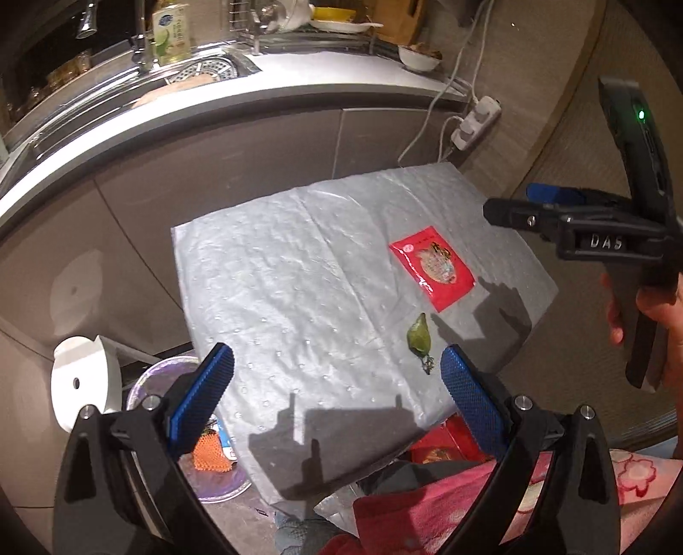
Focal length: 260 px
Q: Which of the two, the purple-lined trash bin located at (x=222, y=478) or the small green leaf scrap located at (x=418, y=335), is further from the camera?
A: purple-lined trash bin
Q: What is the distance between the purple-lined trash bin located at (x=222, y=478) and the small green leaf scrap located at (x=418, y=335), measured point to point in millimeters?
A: 435
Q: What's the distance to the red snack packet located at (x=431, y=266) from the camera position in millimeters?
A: 354
